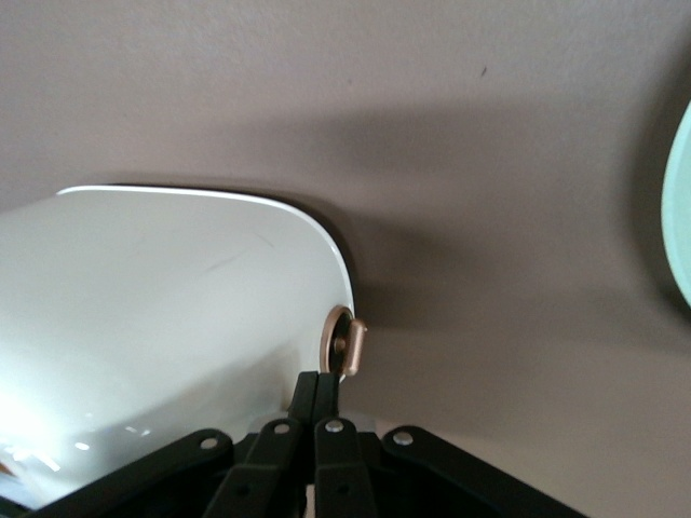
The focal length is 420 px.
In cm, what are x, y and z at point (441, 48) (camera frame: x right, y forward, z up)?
(3.9, 17.8, 9.2)

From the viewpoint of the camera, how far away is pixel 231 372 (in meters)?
0.14

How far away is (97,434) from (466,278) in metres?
0.17

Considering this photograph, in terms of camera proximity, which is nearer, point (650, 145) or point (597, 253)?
point (650, 145)

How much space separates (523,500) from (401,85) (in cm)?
16.7

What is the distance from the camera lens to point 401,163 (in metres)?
0.20

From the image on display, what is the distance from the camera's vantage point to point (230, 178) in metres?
0.24

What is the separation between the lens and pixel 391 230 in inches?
8.73

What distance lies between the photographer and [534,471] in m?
0.26

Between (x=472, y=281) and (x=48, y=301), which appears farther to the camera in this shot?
(x=472, y=281)

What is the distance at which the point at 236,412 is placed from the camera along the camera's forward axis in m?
0.14

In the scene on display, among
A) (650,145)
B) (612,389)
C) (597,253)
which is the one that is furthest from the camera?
(612,389)

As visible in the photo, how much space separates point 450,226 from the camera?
0.21 metres

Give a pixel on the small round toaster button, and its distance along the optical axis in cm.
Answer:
[349, 343], 21.9 cm

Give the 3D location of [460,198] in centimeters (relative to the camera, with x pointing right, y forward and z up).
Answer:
(5.4, 20.2, 3.0)

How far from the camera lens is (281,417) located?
124 mm

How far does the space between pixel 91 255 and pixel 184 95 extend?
0.366 feet

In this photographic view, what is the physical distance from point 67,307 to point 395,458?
0.11 metres
